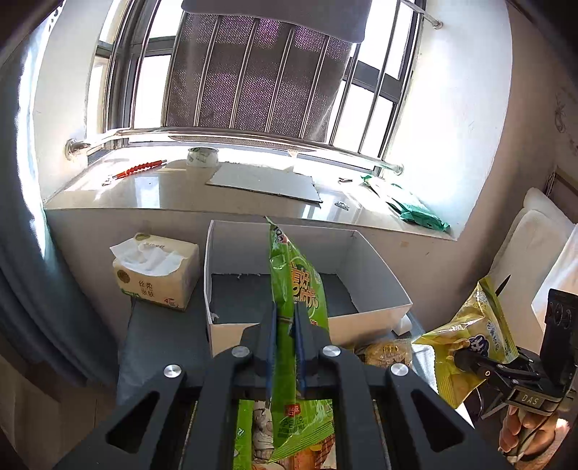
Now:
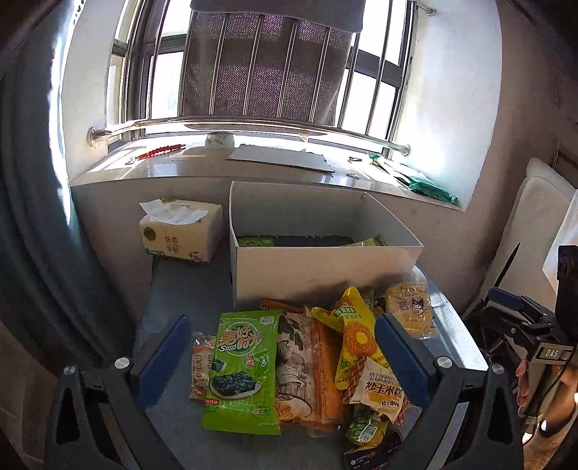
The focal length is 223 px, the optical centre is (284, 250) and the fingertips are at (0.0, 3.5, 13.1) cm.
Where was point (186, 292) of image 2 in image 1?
[162, 342]
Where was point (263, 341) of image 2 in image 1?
[240, 410]
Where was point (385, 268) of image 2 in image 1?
[369, 327]
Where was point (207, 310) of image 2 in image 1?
[185, 364]
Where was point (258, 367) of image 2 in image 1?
[235, 435]
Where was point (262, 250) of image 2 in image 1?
[235, 326]
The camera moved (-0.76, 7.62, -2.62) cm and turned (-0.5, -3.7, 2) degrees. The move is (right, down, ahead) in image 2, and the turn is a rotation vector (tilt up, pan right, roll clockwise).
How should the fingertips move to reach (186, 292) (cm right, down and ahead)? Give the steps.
Match in image 1: (162, 342)
Lens distortion: too large to triangulate
Depth by eye ≈ 31.7 cm
Right of the camera ≈ -15.2 cm
Down from the camera ≈ 6.4 cm
Offset = (right, down, depth) − fingertips = (-15.2, 6.4, 31.7) − (0.0, 3.5, 13.1) = (-15.2, 2.9, 18.6) cm
Between the fingers? no
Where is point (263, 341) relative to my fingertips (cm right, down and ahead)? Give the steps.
Match in image 1: (240, 410)
Lens distortion: too large to triangulate
Depth by eye ≈ 22.3 cm
Right of the camera ≈ -2.2 cm
Down from the camera ≈ 9.7 cm
Offset = (right, down, depth) − fingertips = (-2.2, 9.7, 22.3) − (0.0, 3.5, 13.1) = (-2.2, 6.2, 9.2) cm
Between the fingers? no
